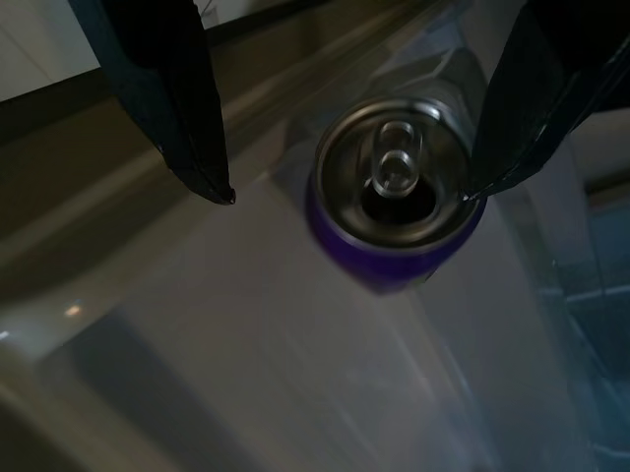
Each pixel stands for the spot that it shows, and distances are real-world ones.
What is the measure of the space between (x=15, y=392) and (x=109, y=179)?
0.191ft

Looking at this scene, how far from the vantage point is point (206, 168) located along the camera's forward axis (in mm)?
92

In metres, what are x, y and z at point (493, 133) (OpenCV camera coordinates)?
(0.043, -0.026, 0.094)

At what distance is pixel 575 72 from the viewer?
65 mm

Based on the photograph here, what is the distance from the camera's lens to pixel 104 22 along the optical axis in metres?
0.065

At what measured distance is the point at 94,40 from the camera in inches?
2.64

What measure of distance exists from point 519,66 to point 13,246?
12.2 cm

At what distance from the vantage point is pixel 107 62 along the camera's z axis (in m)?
0.067

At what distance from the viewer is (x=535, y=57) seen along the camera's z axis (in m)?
0.074

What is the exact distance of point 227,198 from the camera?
0.109 metres

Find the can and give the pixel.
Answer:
(394, 206)

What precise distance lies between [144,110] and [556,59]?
7.4 cm

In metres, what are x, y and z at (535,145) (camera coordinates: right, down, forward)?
(0.048, -0.021, 0.085)

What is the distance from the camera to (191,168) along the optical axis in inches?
3.49
